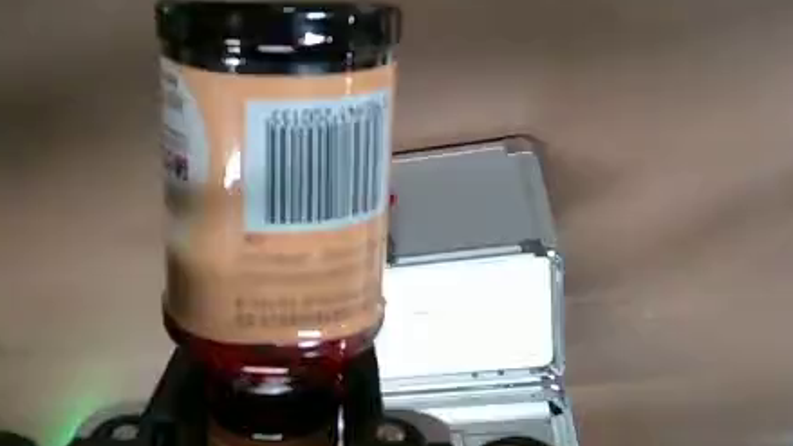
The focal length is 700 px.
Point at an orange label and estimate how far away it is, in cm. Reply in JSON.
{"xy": [273, 156], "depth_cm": 10.9}
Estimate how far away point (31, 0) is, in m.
0.481
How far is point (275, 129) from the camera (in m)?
0.108
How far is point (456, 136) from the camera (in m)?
0.541
